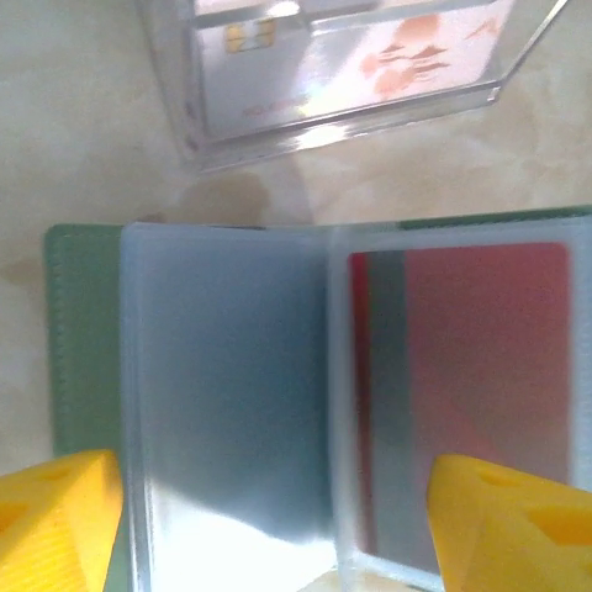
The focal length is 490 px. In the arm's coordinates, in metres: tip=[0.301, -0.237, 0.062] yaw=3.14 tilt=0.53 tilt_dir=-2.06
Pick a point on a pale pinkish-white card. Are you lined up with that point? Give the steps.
Pale pinkish-white card: pixel (378, 57)
Spot straight below the gripper: (229, 419)
Error right in the image ≈ 0.034 m
Error up in the image ≈ 0.098 m
Image right, in the arm's axes = (cos(yaw), sin(yaw)) = (cos(3.14), sin(3.14)) = (-1.000, 0.002)
Image up, in the arm's axes = (-sin(yaw), cos(yaw)) = (-0.002, -1.000)
Move = error right * image right + error up * image up = 0.034 * (-1.000, 0.002) + 0.098 * (-0.002, -1.000) = (-0.034, -0.098) m
New position = tip + move = (0.301, -0.237) + (-0.034, -0.098) = (0.267, -0.335) m
Length of the move = sqrt((-0.034)^2 + (-0.098)^2) = 0.104 m
Lined up (within 0.02 m)? 0.104 >= 0.02, so no
